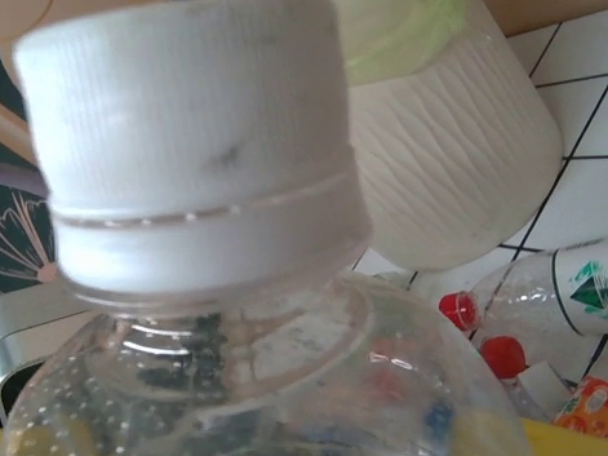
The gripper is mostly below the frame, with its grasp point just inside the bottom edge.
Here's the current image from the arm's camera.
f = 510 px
<question>need to line up on the white cap @ (189, 118), how much each way
Roughly is fine.</question>
<answer>Left: 11 millimetres / up: 59 millimetres</answer>
